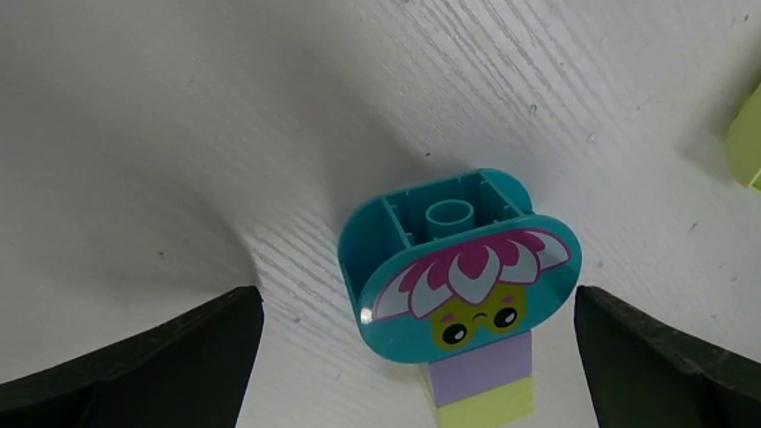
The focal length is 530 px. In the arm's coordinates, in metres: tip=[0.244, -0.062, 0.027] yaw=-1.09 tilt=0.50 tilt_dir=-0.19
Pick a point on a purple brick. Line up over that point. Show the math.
Purple brick: pixel (465, 374)
Spot straight below the gripper: (414, 297)
Gap right in the image ≈ 0.011 m
Gap up in the image ≈ -0.023 m
Image right, in the arm's axes = (cos(yaw), sin(yaw)) = (cos(-1.09), sin(-1.09)) = (0.462, -0.887)
Image up, in the arm's axes = (-sin(yaw), cos(yaw)) = (0.887, 0.462)
Move = gap right × image right + gap up × image up = 0.011 × (0.462, -0.887) + (-0.023) × (0.887, 0.462) = (-0.015, -0.020) m
Target = tip + move = (0.244, -0.062) + (-0.015, -0.020) = (0.229, -0.082) m
Length of the move = √((-0.015)² + (-0.020)²) = 0.025 m
Lined up before moving (within 0.02 m)? 0.025 ≥ 0.02, so no
